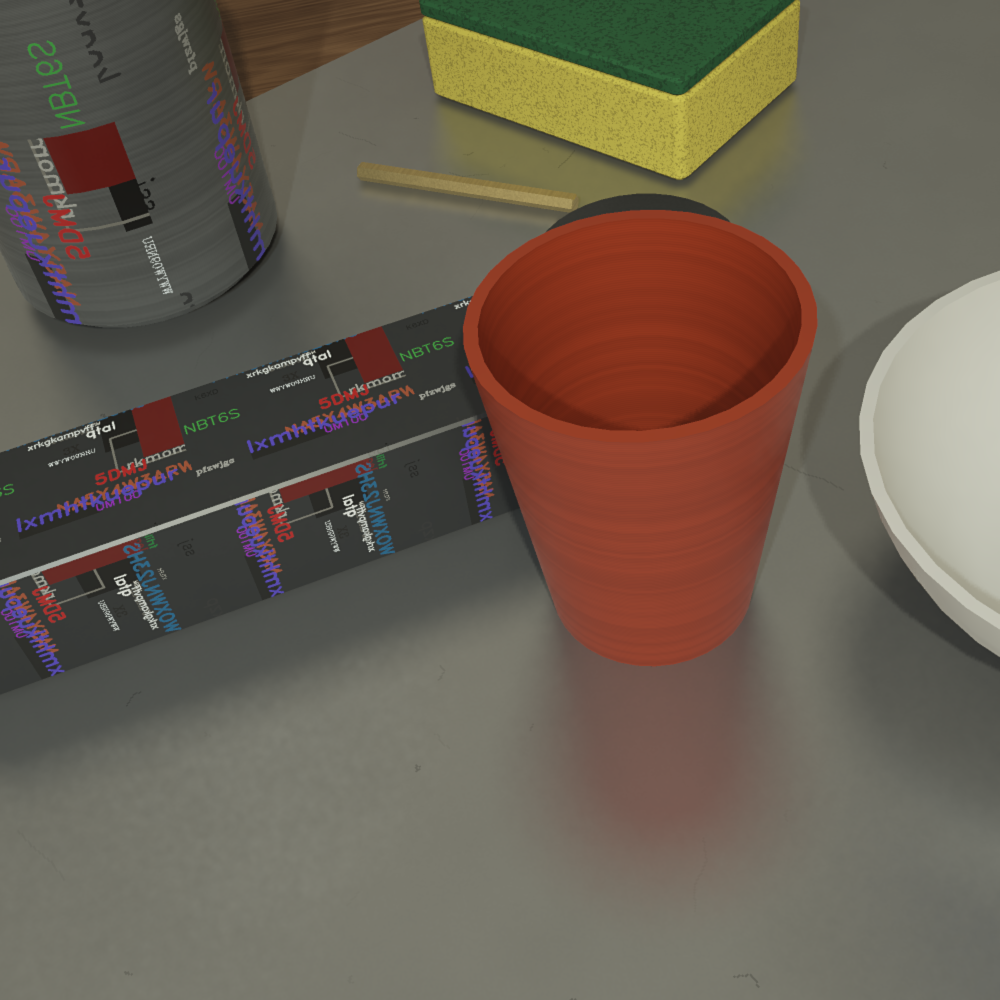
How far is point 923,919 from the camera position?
26.5 centimetres

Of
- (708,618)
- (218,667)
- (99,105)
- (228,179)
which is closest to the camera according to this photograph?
(708,618)

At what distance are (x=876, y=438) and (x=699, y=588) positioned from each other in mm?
53

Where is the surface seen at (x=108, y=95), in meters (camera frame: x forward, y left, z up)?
(0.360, 0.106, 0.110)

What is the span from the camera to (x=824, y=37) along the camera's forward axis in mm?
488

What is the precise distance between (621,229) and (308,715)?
0.134 meters

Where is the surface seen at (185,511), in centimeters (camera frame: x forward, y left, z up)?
(31.2, 7.4, -0.3)

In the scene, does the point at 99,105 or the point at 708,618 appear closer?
the point at 708,618

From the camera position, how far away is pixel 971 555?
12.43 inches

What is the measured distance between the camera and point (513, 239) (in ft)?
1.408

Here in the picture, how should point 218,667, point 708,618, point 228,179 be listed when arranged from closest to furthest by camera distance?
point 708,618 < point 218,667 < point 228,179

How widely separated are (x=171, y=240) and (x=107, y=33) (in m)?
0.066

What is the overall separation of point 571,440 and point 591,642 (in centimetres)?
8.2

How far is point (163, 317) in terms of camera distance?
0.415 meters

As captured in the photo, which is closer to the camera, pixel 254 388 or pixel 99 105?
pixel 254 388

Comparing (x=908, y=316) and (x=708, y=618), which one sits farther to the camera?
(x=908, y=316)

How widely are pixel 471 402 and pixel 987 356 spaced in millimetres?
129

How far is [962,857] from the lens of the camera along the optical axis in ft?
0.894

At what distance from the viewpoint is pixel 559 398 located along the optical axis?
12.17 inches

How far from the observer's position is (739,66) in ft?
1.422

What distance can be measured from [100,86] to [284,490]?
130 millimetres

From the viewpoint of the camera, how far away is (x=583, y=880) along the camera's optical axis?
279 millimetres

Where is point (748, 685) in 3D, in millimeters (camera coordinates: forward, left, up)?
(306, -57, -43)
